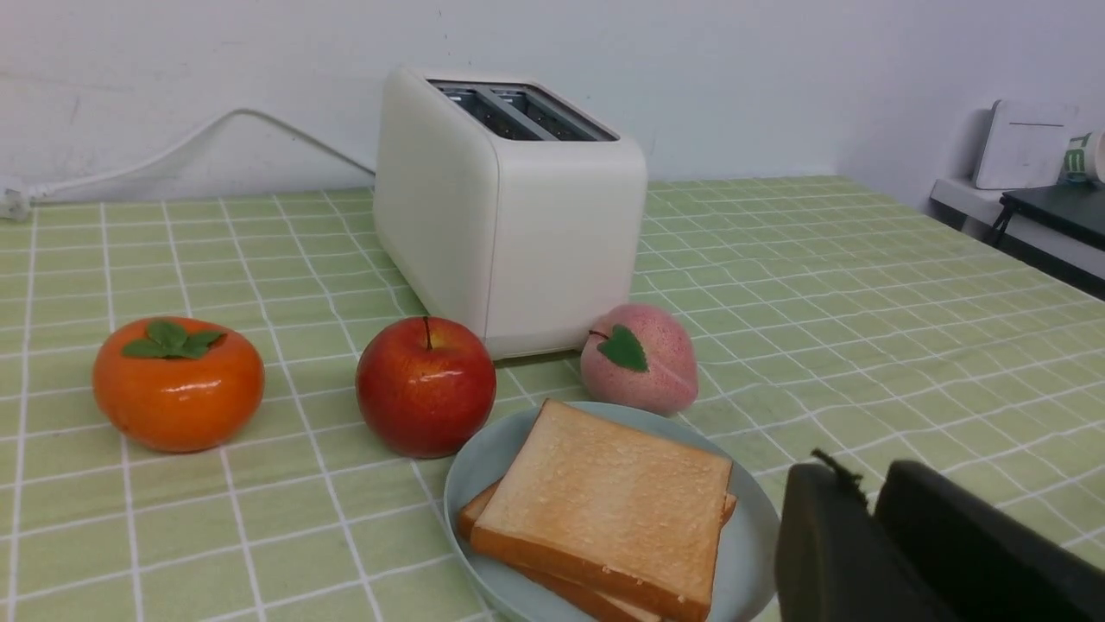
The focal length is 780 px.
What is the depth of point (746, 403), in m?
0.583
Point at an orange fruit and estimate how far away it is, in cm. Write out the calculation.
Location: (178, 368)
Edges: (178, 317), (178, 452)
Size in pixels = 452 − 317 = 135 px
True size ≈ 7.4 cm
Distance = focal length × true size / size in pixels = 780 × 7.4 / 135 = 42.8 cm
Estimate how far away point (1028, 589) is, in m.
0.085
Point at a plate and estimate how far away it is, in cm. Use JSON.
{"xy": [520, 599], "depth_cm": 37.1}
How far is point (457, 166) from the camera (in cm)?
48.5
